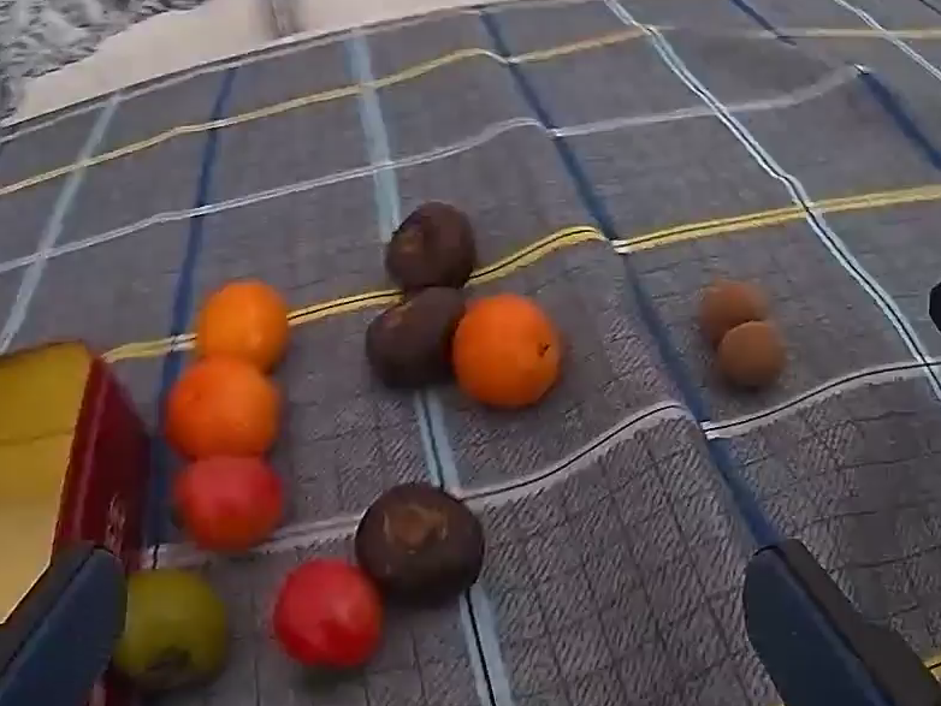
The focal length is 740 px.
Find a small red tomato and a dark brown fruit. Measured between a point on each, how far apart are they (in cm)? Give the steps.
Small red tomato: at (330, 604), depth ≈ 19.7 cm
Dark brown fruit: at (416, 544), depth ≈ 20.9 cm
Gap in the image plane ≈ 2.8 cm
Depth gap = 20.9 − 19.7 = 1.2 cm
Total distance = √(gap in the image plane² + depth gap²) = √(2.8² + 1.2²) = 3.0 cm
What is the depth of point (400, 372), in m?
0.280
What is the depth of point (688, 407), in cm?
25.3
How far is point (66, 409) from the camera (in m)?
0.266
